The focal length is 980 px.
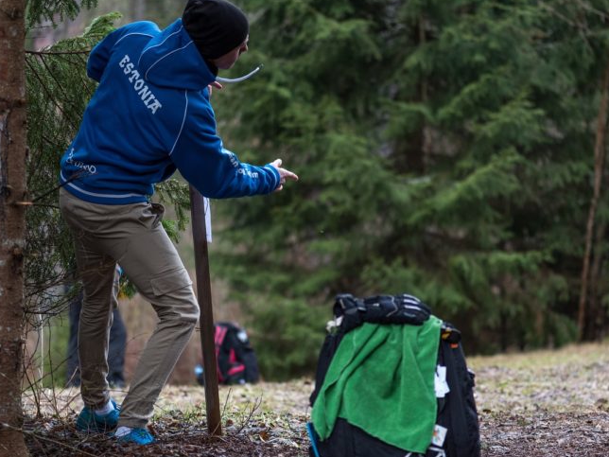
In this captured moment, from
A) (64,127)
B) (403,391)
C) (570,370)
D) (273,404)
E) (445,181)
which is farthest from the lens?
(445,181)

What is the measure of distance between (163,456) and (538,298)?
10218 mm

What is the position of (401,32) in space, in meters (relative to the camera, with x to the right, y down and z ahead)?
(1.43, -2.89, 14.45)

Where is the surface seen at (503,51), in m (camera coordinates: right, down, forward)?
(2.77, -2.46, 13.60)

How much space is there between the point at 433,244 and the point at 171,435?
9.27m

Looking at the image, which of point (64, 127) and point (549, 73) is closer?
point (64, 127)

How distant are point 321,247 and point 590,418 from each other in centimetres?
760

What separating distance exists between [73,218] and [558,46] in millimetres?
10912

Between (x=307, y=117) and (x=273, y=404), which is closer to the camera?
(x=273, y=404)

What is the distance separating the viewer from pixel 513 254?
44.7 feet

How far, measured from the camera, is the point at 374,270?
44.9ft

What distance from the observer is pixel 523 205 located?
48.0 feet

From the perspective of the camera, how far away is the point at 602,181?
1446 centimetres

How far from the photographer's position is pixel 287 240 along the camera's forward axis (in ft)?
48.4

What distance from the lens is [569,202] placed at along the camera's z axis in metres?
14.6

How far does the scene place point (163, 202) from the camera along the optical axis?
5.95 meters

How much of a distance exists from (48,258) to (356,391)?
6.59 feet

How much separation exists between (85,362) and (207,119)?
146cm

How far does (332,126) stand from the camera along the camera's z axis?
1366 centimetres

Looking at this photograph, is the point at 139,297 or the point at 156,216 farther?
the point at 139,297

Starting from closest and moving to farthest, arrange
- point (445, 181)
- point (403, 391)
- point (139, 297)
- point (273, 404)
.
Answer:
point (403, 391)
point (273, 404)
point (445, 181)
point (139, 297)

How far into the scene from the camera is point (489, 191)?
13.3 metres

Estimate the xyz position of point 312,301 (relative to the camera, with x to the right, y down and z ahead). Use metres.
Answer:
(0.12, 1.08, 14.48)
